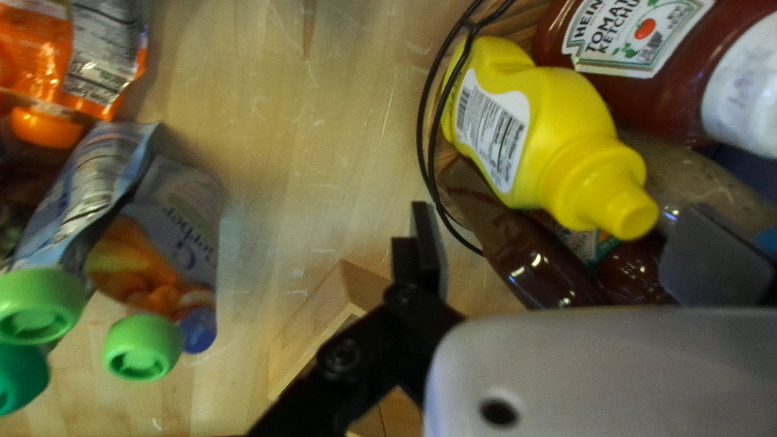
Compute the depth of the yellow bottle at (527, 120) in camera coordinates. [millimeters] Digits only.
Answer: 192
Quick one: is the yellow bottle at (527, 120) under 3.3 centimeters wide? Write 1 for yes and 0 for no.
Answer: 0
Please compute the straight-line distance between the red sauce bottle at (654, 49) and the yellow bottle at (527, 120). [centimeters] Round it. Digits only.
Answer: 6
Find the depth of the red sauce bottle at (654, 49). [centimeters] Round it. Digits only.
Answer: 18
